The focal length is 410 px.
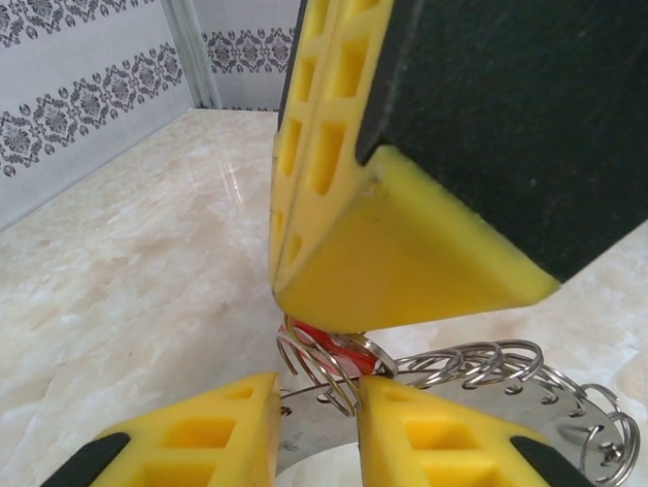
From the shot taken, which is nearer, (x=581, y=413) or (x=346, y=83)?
(x=346, y=83)

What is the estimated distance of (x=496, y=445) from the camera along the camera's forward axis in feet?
0.20

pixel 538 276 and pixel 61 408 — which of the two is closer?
pixel 538 276

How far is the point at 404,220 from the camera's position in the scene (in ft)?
0.15

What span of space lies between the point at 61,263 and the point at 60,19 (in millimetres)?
358

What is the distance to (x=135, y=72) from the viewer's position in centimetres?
65.0

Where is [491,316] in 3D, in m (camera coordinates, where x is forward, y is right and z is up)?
(0.290, 0.120, -0.052)

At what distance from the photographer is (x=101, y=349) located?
312mm

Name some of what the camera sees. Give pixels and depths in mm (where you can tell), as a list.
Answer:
- red-tagged key (338, 353): 101 mm
- keyring (529, 395)

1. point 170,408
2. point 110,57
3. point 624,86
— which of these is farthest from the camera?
point 110,57

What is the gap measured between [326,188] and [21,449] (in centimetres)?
31.2

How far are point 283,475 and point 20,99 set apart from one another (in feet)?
1.83

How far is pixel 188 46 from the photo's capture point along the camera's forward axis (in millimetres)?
718

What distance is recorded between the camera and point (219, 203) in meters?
0.46

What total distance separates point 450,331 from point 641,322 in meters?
0.12

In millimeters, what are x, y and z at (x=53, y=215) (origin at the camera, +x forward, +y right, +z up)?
(487, -333, 35)

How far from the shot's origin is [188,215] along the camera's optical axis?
1.469 feet

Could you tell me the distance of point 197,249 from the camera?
39.7cm
